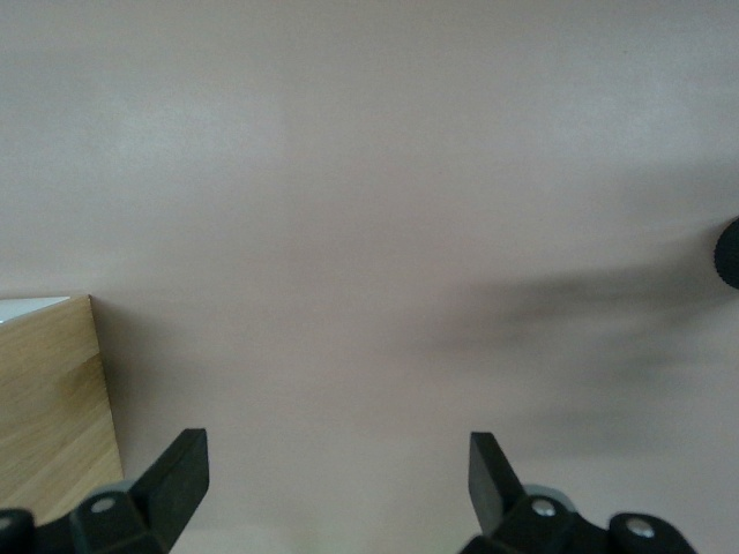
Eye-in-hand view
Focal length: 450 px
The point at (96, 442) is 3.0 centimeters above the table.
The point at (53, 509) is 10.6 centimeters above the table.
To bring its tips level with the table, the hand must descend 37.5 centimeters.
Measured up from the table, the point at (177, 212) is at 0.0 centimeters.
